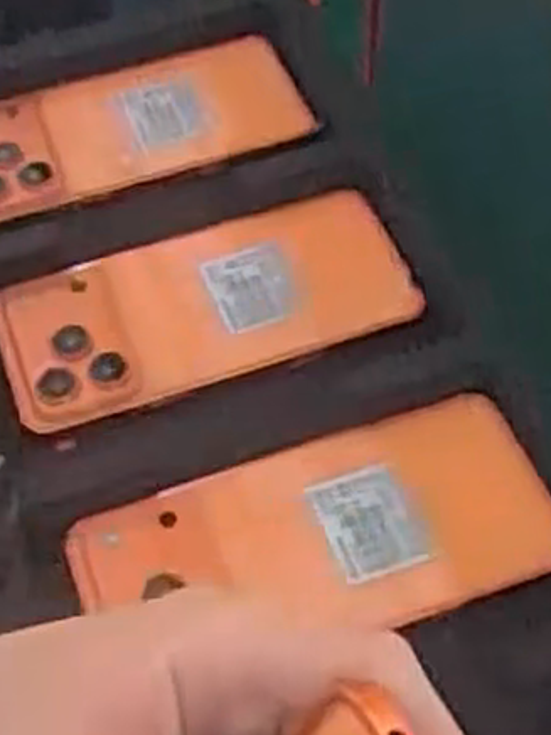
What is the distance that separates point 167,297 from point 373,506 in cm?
12.3

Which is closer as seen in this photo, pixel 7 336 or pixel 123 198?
pixel 7 336

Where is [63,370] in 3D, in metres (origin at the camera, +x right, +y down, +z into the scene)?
(-0.081, 0.001, 0.476)

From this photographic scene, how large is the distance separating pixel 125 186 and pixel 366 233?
110 mm

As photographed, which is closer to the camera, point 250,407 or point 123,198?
point 250,407

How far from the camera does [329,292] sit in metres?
0.50

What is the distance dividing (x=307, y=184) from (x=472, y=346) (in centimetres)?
11.1

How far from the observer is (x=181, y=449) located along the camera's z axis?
1.521 feet

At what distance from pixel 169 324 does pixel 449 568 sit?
145 mm

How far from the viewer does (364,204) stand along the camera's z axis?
527 mm

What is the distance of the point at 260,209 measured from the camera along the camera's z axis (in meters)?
0.53

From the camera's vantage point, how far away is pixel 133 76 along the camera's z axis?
575 mm

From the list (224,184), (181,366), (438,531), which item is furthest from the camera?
(224,184)

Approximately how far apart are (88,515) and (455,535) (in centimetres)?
12.7

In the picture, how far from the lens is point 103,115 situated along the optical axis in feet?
1.87

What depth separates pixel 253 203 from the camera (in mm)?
535

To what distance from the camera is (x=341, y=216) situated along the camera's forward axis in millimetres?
524

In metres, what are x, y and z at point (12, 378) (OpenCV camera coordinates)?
(-0.100, 0.004, 0.474)

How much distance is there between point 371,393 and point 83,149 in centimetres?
18.7

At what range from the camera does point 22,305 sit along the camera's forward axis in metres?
0.50

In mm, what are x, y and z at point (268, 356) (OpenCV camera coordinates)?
(-3, -4, 485)

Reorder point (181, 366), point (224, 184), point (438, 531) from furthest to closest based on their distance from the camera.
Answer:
point (224, 184)
point (181, 366)
point (438, 531)

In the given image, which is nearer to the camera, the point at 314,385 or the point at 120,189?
the point at 314,385
